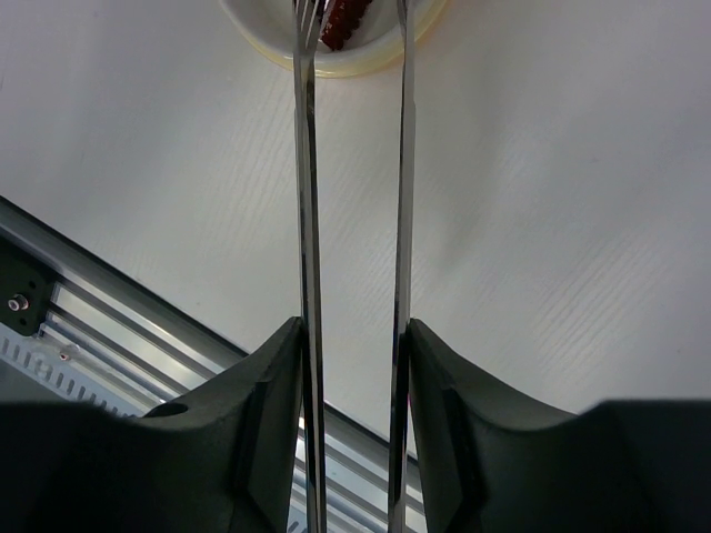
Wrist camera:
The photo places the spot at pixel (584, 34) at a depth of 21.1 centimetres.
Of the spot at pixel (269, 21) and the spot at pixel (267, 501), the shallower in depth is the spot at pixel (267, 501).
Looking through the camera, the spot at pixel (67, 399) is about 38.1 centimetres away.
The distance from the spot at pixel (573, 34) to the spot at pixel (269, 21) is 14.8 centimetres.
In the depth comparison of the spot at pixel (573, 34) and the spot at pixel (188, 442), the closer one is the spot at pixel (188, 442).
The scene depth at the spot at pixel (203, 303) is 31.4 centimetres.
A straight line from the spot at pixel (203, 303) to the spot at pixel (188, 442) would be 28.2 centimetres long.
